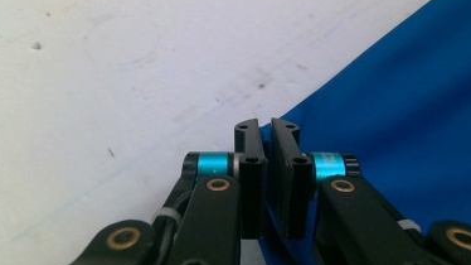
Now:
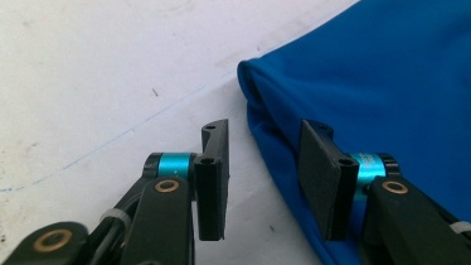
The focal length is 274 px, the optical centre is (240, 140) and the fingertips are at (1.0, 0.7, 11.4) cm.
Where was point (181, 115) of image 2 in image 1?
[136, 176]
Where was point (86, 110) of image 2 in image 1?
[41, 175]
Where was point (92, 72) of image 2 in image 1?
[50, 133]
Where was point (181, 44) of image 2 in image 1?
[141, 99]
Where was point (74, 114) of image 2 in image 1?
[29, 179]
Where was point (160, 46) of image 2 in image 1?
[119, 101]
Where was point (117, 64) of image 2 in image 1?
[75, 124]
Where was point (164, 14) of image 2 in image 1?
[125, 67]
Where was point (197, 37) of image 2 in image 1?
[156, 90]
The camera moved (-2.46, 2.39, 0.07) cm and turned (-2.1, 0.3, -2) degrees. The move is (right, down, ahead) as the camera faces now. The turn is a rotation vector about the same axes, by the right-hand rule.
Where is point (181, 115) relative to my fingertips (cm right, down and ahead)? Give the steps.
Match in image 1: (136, 176)
Lens distortion: small
Without the rotation = (136, 176) rotated by (2.1, -0.3, 2) degrees = (134, 162)
Shift in x = 134 - 181 = -47 px
Pixels from centre = 134 - 240 = -106 px
Depth = (focal length · move right - pixels from centre · move ahead) / shift = (274 · (-2.46) - (-106) · 0.07) / (-47) = (-674.04 - (-7.42)) / (-47) = -666.62 / (-47) = 14.2 cm
Right of the camera = (x - centre x) · depth / focal length = (181 - 240) · 14.2 / 274 = -3.1 cm
Down from the camera = (y - centre y) · depth / focal length = (115 - 140) · 14.2 / 274 = -1.3 cm
From the fingertips = (right, down, depth) - fingertips = (-3.1, -1.3, 14.2) - (1.0, 0.7, 11.4) = (-4.1, -2.0, 2.8) cm
Is that point where the fingertips would close? no
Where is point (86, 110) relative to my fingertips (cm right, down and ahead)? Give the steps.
Match in image 1: (41, 175)
Lens distortion: small
Without the rotation = (41, 175) rotated by (2.1, -0.3, 2) degrees = (39, 158)
Shift in y = 158 - 110 = 48 px
Pixels from centre = 158 - 140 = 18 px
Depth = (focal length · move down - pixels from centre · move ahead) / shift = (274 · 2.39 - 18 · 0.07) / 48 = (654.86 - 1.26) / 48 = 653.6 / 48 = 13.6 cm
Right of the camera = (x - centre x) · depth / focal length = (86 - 240) · 13.6 / 274 = -7.6 cm
Down from the camera = (y - centre y) · depth / focal length = (110 - 140) · 13.6 / 274 = -1.5 cm
From the fingertips = (right, down, depth) - fingertips = (-7.6, -1.5, 13.6) - (1.0, 0.7, 11.4) = (-8.6, -2.2, 2.2) cm
Is that point where the fingertips would close? no
